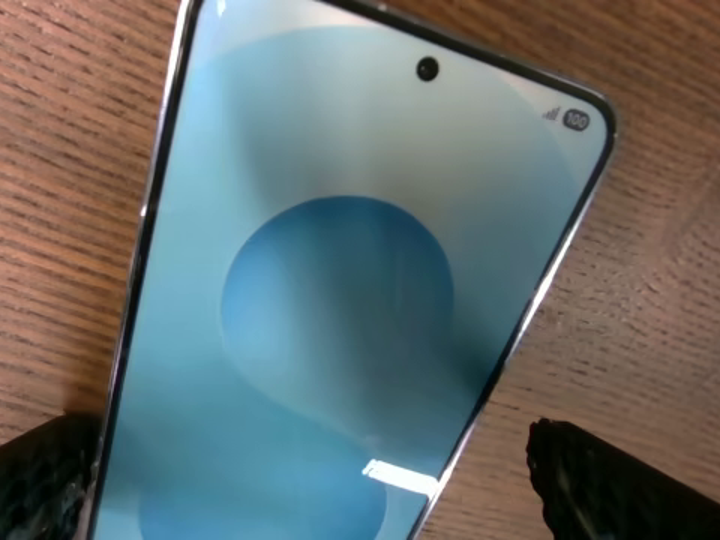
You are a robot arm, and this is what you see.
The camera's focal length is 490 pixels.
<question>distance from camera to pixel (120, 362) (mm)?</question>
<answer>85 millimeters, roughly.</answer>
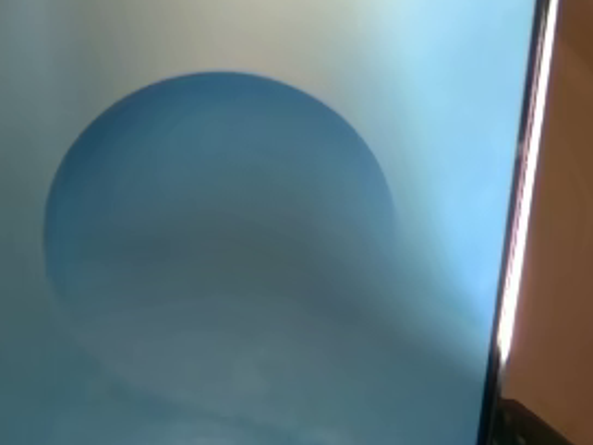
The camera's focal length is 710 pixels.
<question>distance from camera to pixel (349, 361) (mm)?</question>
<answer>87 millimeters, roughly.</answer>
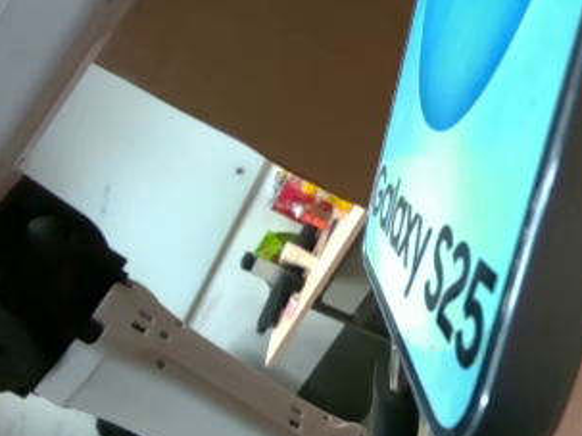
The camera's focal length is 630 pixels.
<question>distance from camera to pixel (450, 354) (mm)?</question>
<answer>51 millimeters, roughly.</answer>
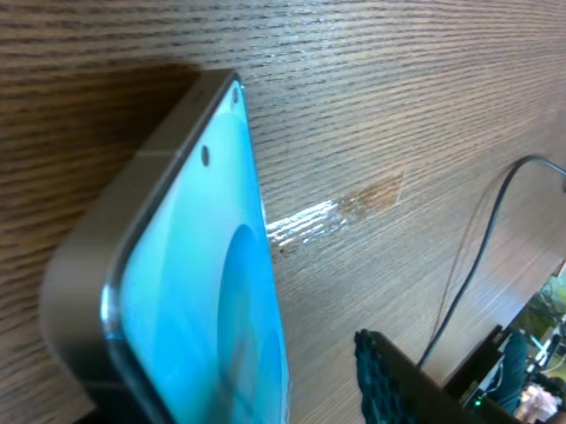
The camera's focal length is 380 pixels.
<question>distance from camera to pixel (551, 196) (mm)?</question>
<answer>421 millimeters, roughly.</answer>
